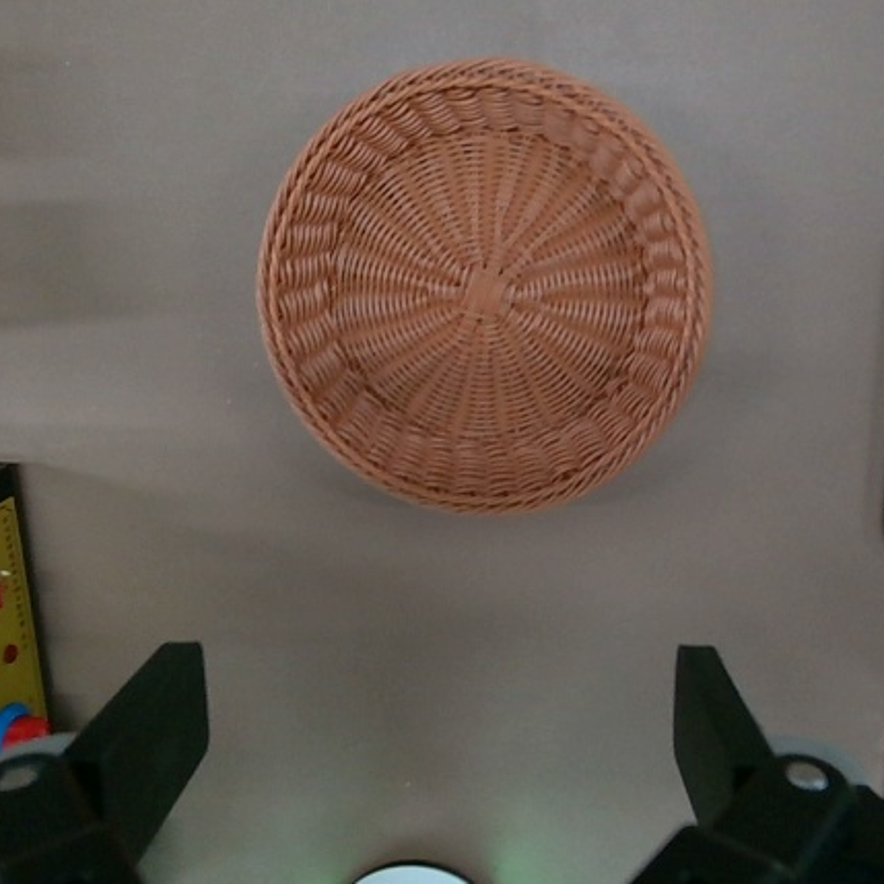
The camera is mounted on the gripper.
Question: How far from the camera would you say the round reddish-brown basket is in mm? Use a full sentence.
Answer: The z-distance from the camera to the round reddish-brown basket is 552 mm.

Question: Can you estimate how wide the round reddish-brown basket actually is in mm? Use a full sentence.
Answer: The physical width of the round reddish-brown basket comes out to 287 mm.

